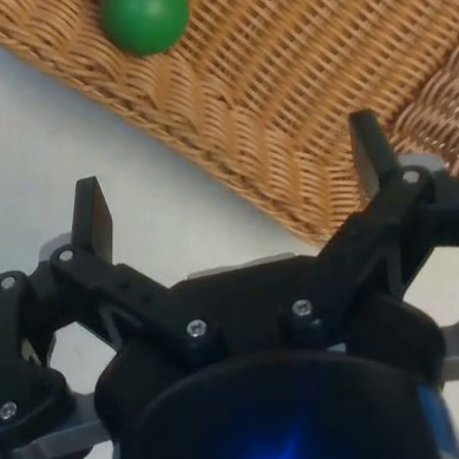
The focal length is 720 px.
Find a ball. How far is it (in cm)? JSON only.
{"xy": [145, 10], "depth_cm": 35.0}
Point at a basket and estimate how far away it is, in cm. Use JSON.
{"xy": [275, 118], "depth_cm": 41.7}
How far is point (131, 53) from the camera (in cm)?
37.1
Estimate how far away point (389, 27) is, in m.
0.396
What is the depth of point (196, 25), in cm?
39.0
